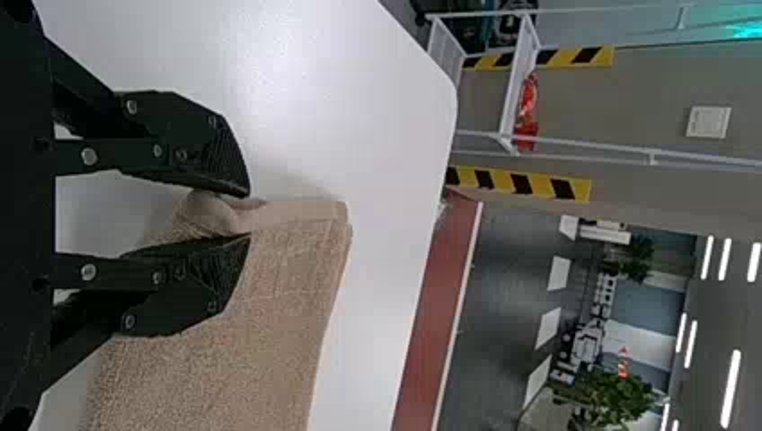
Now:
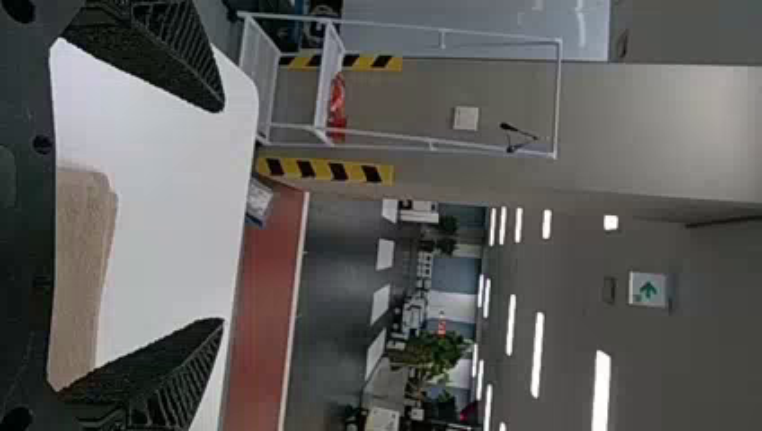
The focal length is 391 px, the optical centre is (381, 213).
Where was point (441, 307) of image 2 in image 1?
[622, 343]
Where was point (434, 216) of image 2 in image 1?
[622, 235]
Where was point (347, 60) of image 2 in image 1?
[542, 56]
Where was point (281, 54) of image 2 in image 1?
[466, 56]
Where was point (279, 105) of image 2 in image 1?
[462, 110]
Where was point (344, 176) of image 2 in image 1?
[527, 190]
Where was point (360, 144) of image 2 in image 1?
[551, 154]
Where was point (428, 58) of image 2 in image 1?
[653, 46]
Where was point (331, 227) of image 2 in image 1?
[501, 239]
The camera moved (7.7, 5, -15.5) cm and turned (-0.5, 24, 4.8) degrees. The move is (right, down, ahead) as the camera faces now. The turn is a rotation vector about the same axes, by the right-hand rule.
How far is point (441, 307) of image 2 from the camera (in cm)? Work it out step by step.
Match in image 1: (622, 343)
Lens distortion: small
Without the rotation = (622, 343) rotated by (0.5, -24, -4.8) degrees = (441, 309)
Parallax in y = 309 - 307 = 2 px, too small to triangulate
Depth ≈ 1470.8 cm
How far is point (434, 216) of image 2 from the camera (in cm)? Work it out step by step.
Match in image 1: (622, 235)
Lens distortion: small
Without the rotation = (622, 235) rotated by (0.5, -24, -4.8) degrees = (434, 218)
Parallax in y = 218 - 216 = 2 px, too small to triangulate
Depth ≈ 933.5 cm
